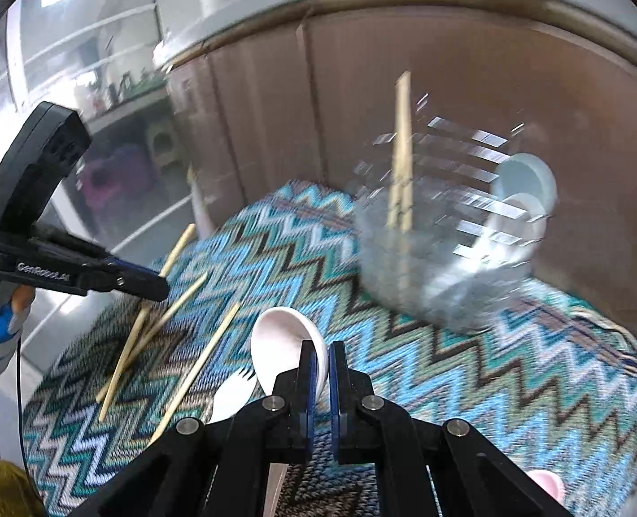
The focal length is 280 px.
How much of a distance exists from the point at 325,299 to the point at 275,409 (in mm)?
188

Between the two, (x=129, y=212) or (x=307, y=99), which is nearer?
(x=307, y=99)

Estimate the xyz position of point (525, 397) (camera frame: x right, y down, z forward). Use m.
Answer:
(0.168, 0.109, 0.155)

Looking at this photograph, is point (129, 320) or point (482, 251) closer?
point (482, 251)

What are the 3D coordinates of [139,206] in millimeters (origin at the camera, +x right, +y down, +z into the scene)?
(-1434, -440, 1857)

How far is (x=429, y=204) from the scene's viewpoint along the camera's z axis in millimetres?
200

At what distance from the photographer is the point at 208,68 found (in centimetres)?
42.6

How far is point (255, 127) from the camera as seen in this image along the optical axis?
0.45m

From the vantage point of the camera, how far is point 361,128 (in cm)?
31.8

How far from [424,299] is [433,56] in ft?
0.77

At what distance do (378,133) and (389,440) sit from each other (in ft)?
1.06

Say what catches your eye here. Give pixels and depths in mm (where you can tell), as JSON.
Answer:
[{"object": "clear holder", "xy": [442, 249]}, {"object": "white spork", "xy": [231, 395], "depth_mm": 194}, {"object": "white spoon", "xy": [282, 344], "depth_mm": 142}]

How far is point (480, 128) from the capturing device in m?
0.22

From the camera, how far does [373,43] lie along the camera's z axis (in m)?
0.23

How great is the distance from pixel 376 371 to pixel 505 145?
9.51 inches

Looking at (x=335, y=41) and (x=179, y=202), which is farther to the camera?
(x=179, y=202)

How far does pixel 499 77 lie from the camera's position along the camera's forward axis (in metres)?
0.17

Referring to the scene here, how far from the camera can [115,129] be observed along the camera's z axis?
1.39m
